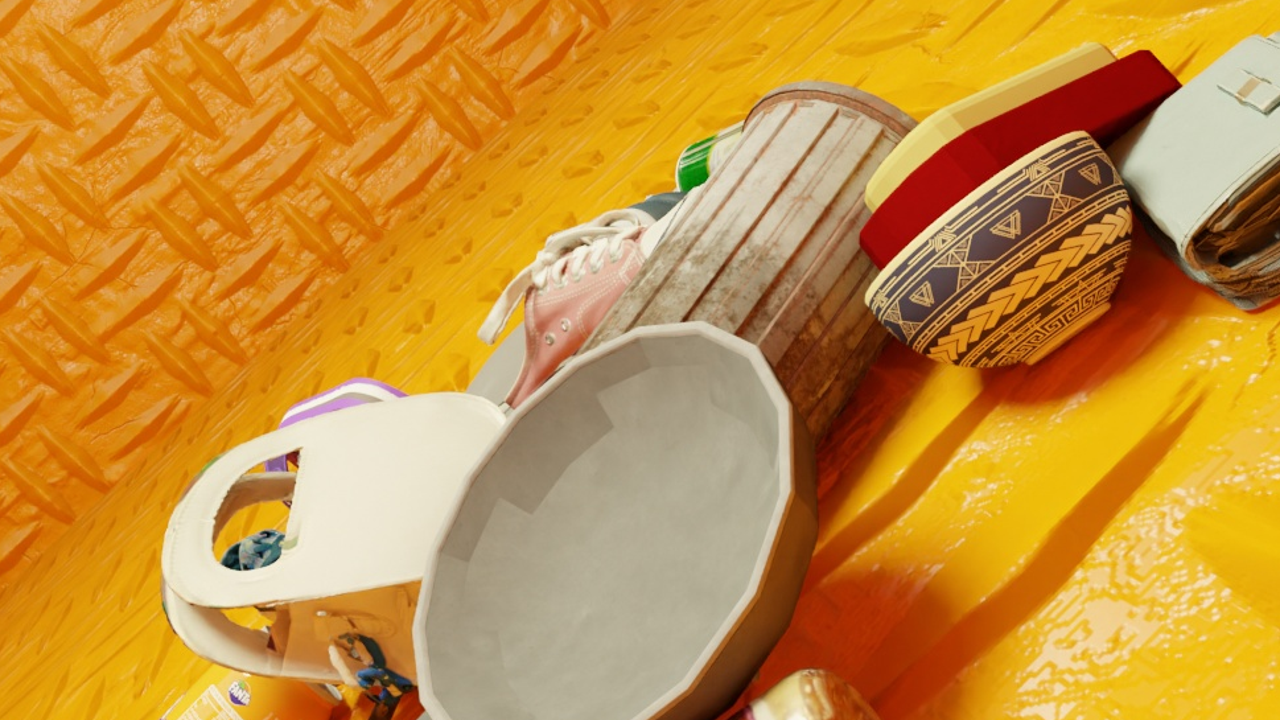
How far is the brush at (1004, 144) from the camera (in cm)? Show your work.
Edges: (860, 235), (1167, 68)
Real size across the view ≈ 15.8 cm
Size in the image = √((1167 - 860)² + (235 - 68)²) = 349 px
Focal length ≈ 1210 px
Distance from the camera = focal length · real size / size in the image = 1210 · 15.8 / 349 = 54.8 cm
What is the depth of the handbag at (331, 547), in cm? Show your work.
Edges: (175, 632), (505, 413)
Real size across the view ≈ 22.6 cm
Size in the image = √((505 - 175)² + (632 - 413)²) = 396 px
Distance from the camera = focal length · real size / size in the image = 1210 · 22.6 / 396 = 69.1 cm
